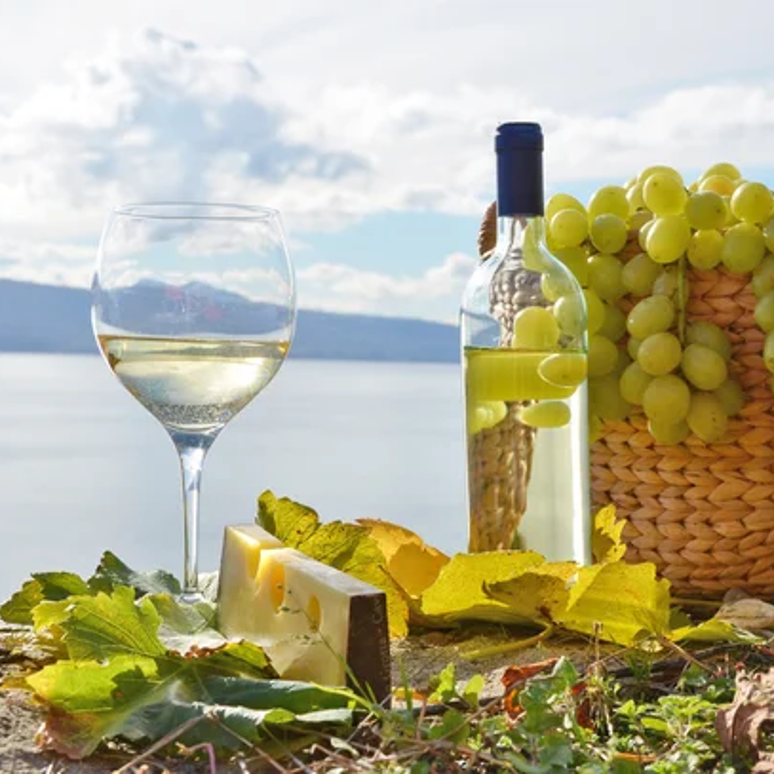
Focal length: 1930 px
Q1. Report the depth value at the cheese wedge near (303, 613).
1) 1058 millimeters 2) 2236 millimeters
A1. 1)

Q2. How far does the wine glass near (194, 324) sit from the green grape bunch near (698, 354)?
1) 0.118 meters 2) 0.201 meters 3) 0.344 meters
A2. 3)

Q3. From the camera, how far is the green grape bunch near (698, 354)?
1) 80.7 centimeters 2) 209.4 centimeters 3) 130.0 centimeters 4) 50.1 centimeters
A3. 3)

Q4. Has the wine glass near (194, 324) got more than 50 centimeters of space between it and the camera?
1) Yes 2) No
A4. 1)

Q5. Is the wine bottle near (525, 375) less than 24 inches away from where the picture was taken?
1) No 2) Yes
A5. 1)

